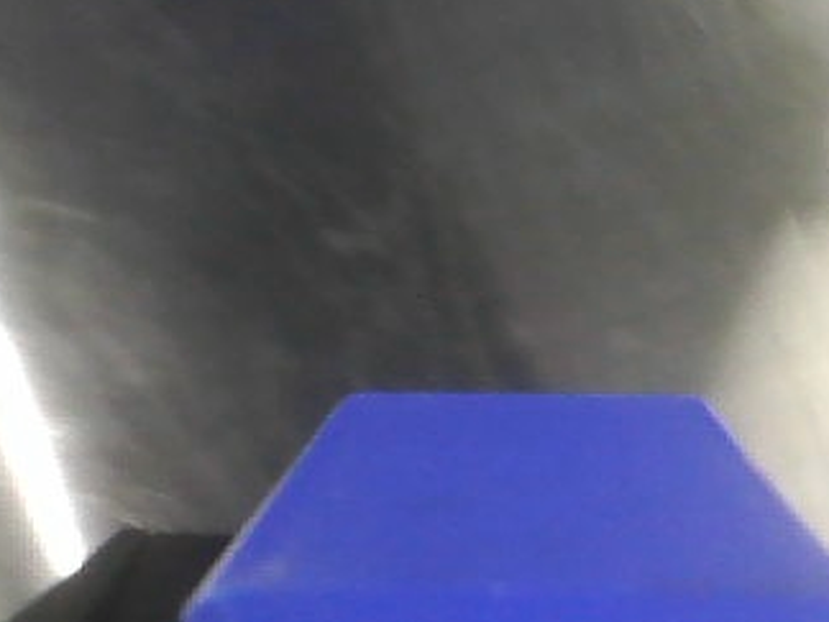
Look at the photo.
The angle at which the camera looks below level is 72°.
